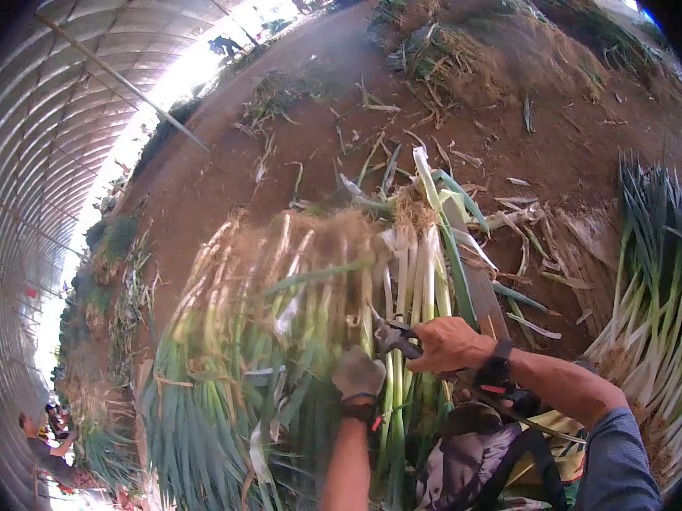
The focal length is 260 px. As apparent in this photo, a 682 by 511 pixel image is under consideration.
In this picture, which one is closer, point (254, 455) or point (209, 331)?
point (254, 455)

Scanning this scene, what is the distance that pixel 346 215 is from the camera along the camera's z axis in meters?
0.74

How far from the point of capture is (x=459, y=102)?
3.516 ft

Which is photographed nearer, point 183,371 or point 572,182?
point 183,371

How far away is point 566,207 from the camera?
648 millimetres

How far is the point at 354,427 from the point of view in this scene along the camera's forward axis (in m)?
0.37

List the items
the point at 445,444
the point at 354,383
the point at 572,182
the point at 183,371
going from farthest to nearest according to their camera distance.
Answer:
the point at 572,182 → the point at 183,371 → the point at 354,383 → the point at 445,444

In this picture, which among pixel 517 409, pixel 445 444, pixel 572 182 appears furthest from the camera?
pixel 572 182

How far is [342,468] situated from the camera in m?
0.30

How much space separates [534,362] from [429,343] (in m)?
0.16

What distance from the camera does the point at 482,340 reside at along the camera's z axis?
321mm

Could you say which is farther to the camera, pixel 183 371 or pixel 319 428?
pixel 183 371

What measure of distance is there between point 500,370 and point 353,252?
0.47m

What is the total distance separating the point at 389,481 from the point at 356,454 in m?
0.14

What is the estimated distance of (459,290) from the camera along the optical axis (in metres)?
0.52

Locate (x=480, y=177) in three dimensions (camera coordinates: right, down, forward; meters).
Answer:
(0.539, -0.312, 0.887)

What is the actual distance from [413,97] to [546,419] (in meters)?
1.54

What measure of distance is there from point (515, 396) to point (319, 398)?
38.6 centimetres

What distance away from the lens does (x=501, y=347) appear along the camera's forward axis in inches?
11.81

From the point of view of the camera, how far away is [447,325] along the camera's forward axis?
366 millimetres

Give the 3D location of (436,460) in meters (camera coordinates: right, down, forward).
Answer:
(0.155, 0.324, 0.303)

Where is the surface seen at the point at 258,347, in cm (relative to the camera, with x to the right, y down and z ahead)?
(-21.4, 23.6, 62.8)

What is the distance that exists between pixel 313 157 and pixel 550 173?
1193 millimetres
